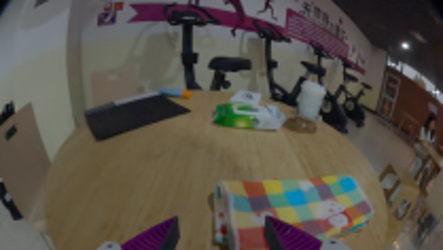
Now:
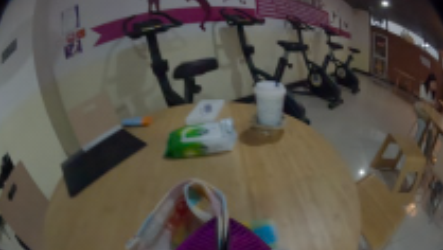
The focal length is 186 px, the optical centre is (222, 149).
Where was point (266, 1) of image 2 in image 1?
[295, 22]
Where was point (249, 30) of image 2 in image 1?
[275, 46]
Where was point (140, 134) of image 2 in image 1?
[181, 102]
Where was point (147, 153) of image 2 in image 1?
[192, 117]
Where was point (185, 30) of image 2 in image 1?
[217, 31]
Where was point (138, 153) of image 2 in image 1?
[182, 116]
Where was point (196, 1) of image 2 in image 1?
[233, 6]
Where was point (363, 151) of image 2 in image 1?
hidden
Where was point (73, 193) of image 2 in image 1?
[100, 138]
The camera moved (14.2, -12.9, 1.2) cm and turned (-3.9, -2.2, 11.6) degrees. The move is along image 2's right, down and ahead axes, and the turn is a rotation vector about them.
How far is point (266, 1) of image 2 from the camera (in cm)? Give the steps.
Match in image 1: (295, 22)
Lens distortion: too large to triangulate
Depth by eye ≈ 210.6 cm
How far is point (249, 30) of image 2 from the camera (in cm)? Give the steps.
Match in image 1: (275, 46)
Lens distortion: too large to triangulate
Depth by eye ≈ 224.3 cm
